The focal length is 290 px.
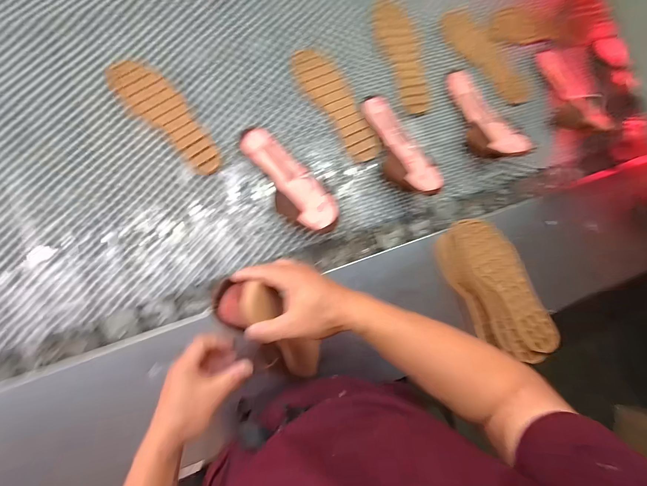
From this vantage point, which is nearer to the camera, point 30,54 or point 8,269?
point 8,269

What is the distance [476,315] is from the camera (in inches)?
22.48

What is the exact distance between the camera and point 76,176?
0.519m

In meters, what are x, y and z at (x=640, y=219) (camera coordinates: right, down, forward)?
(0.737, -0.055, 0.677)

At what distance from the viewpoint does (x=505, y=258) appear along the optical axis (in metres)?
0.540

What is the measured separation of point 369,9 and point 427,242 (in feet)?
1.686

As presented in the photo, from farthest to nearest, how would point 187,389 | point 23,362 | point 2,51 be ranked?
point 2,51
point 23,362
point 187,389

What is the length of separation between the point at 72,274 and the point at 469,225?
707 millimetres

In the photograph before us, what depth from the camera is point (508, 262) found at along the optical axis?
1.764 ft

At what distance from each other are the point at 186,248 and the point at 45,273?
22.5cm

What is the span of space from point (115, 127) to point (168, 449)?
531 millimetres

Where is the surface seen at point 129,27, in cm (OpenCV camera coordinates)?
(-36.9, -40.9, 55.4)

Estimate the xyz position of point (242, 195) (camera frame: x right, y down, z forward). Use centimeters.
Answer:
(-15.5, -9.1, 55.9)

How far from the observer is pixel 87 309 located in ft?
1.639

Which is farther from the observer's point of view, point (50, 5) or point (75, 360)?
point (50, 5)

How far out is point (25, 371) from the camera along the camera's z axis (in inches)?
18.65

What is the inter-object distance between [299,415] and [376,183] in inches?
17.12

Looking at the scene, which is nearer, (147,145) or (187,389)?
(187,389)

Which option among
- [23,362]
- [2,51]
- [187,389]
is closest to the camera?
[187,389]

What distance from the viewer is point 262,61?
0.580 metres

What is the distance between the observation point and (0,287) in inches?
19.14

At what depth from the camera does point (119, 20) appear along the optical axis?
21.82 inches

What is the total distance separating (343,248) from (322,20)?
0.478 meters
